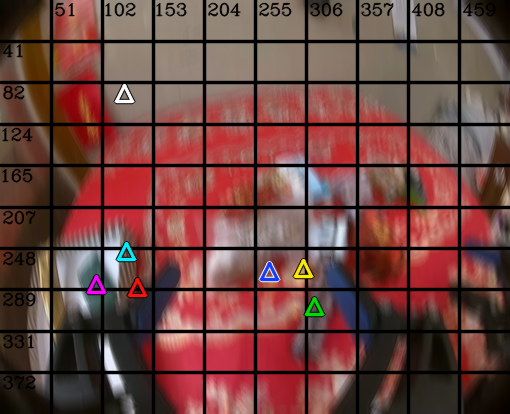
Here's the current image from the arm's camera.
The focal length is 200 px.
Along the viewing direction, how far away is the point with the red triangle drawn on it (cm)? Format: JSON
{"value_cm": 18.2}
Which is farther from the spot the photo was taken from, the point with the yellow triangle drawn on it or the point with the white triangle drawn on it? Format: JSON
{"value": "point with the white triangle drawn on it"}
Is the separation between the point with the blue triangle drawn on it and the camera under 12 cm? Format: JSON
{"value": false}
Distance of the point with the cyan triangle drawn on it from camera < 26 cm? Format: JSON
{"value": true}
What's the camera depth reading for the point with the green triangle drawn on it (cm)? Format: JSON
{"value_cm": 14.8}
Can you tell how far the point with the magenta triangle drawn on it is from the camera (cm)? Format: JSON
{"value_cm": 17.0}
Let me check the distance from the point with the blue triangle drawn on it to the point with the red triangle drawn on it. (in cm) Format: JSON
{"value_cm": 15.1}
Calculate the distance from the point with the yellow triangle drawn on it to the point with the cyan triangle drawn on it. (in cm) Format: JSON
{"value_cm": 19.2}
